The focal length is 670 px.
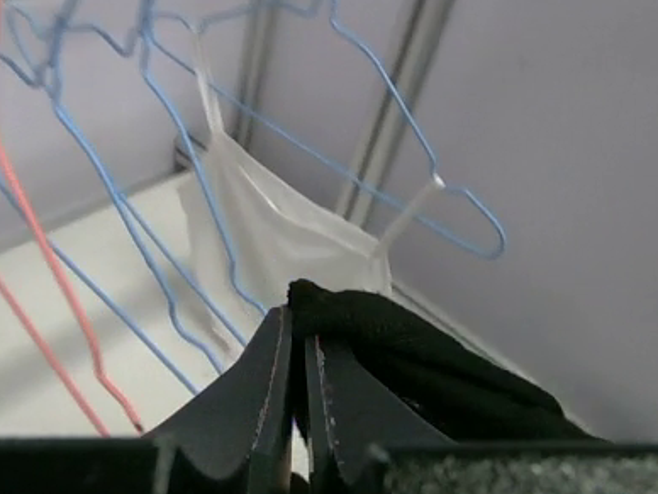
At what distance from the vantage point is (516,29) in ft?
2.31

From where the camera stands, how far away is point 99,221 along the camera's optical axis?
878 mm

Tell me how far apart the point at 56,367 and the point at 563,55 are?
2.028 ft

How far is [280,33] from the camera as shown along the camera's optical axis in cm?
94.7

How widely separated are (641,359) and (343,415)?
782 mm

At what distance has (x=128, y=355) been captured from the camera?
74.1 centimetres

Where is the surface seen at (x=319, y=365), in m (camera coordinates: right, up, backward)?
(-0.002, -0.019, -0.106)

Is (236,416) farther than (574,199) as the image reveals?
No

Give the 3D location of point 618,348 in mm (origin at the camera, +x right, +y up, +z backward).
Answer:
(338, -119, -786)

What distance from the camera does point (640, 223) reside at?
0.70 metres

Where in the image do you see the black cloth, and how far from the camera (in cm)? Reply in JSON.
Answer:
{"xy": [440, 370], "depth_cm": 13.5}

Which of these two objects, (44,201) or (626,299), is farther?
(44,201)

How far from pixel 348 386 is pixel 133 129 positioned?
85.9cm

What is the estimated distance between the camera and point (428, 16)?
0.66m

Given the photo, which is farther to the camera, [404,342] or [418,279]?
[418,279]

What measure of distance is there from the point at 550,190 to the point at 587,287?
4.83 inches

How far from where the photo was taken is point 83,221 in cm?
87.1

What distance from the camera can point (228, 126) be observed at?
1.06 metres
